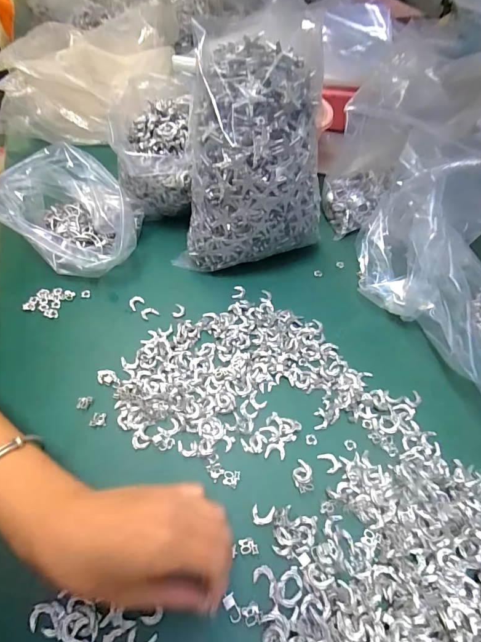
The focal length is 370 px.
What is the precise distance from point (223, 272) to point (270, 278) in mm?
61

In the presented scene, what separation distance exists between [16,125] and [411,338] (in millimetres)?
683

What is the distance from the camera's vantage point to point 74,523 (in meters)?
0.213

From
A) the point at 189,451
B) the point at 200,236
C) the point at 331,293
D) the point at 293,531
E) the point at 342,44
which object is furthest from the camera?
the point at 342,44

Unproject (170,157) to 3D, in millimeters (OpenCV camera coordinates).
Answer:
(-85, -194, 439)

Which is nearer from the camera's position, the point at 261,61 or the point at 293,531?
the point at 293,531

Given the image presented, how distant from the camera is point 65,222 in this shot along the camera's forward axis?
1.449 feet

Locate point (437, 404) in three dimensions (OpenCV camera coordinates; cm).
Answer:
(19.5, 8.4, 38.2)

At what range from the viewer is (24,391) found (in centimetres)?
33.9

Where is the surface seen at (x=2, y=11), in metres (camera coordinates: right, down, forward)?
(-0.795, -1.028, 1.188)

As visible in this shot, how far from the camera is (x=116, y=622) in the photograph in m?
0.244

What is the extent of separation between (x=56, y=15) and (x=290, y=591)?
1.308 metres

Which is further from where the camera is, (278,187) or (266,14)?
(266,14)

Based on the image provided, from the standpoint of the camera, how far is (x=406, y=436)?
1.166 ft

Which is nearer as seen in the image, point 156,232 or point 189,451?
point 189,451

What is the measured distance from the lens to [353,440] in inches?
13.76

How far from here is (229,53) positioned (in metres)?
0.355

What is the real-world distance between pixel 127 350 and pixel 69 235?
164mm

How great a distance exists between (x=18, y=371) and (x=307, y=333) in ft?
0.989

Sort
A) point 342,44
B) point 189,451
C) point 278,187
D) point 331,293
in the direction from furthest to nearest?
point 342,44, point 331,293, point 278,187, point 189,451

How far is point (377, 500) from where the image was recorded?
310 mm

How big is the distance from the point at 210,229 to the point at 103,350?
0.174 metres

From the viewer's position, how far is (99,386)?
353 mm
